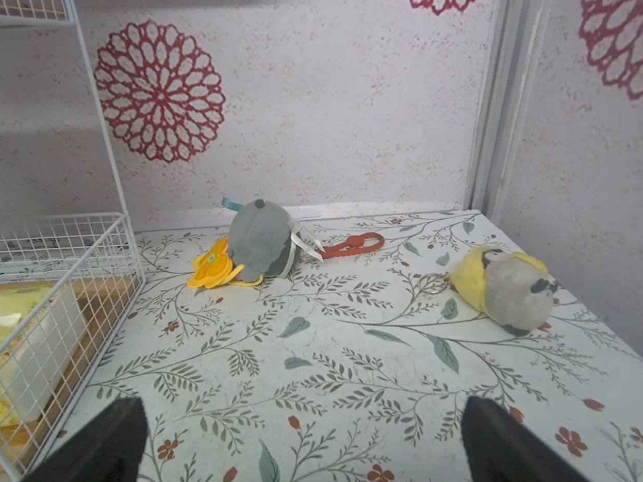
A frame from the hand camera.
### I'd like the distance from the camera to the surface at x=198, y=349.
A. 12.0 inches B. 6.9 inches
A.

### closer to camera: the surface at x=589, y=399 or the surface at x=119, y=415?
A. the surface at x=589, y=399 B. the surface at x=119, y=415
B.

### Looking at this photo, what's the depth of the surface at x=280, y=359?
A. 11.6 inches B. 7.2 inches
A.

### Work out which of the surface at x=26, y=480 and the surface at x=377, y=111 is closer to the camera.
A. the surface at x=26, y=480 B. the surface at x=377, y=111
A.

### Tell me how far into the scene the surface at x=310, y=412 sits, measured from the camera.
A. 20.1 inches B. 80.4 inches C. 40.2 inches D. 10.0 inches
D.

